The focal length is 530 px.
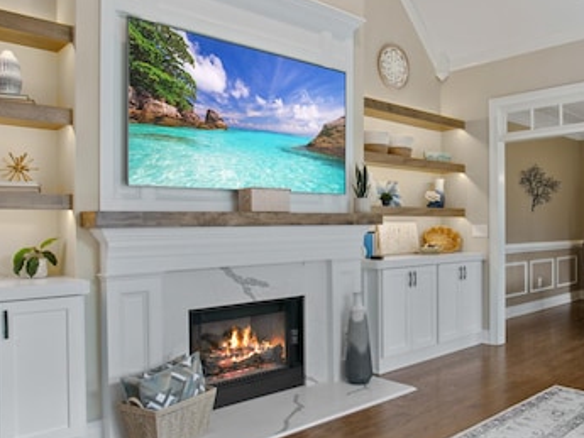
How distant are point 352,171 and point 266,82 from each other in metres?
0.99

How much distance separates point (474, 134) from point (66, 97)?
3.84 metres

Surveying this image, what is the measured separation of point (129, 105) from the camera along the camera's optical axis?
320 cm

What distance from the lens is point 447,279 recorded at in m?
4.85

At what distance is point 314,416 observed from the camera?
3.32m

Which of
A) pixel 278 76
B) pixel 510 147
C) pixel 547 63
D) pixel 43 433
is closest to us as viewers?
pixel 43 433

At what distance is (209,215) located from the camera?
3291 mm

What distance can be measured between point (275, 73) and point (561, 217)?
5998 millimetres

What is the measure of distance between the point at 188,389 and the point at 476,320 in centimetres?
321

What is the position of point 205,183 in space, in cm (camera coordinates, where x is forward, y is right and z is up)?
(344, -52, 22)

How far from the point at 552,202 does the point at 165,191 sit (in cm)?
636

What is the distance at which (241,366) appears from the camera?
373 cm

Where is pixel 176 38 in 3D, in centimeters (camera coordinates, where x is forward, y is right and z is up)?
(335, -67, 109)

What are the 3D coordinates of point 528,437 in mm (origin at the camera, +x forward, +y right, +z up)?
(2848, 1347, -1244)

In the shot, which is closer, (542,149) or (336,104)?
(336,104)

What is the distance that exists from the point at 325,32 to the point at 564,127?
91.9 inches

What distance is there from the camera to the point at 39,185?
331 cm

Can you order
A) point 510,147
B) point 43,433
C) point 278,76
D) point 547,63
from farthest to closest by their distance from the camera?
point 510,147
point 547,63
point 278,76
point 43,433

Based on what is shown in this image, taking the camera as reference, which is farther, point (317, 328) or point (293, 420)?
point (317, 328)

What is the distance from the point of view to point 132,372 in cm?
317

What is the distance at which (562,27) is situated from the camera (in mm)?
4578

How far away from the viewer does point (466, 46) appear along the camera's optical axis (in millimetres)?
5328

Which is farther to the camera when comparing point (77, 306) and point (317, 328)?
point (317, 328)
